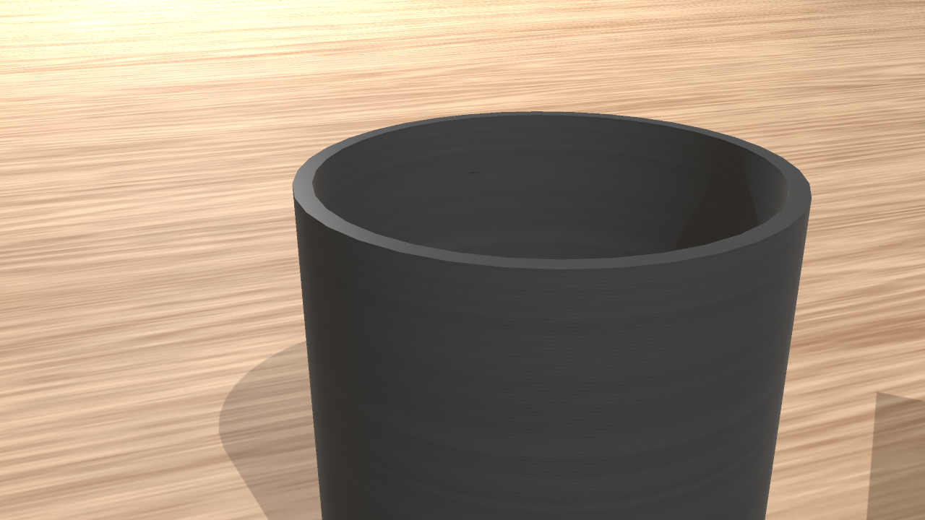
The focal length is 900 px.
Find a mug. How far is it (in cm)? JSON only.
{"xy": [548, 340], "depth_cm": 11.1}
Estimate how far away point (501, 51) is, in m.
0.69
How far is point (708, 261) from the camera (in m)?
0.11
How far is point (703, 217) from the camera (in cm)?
16.7
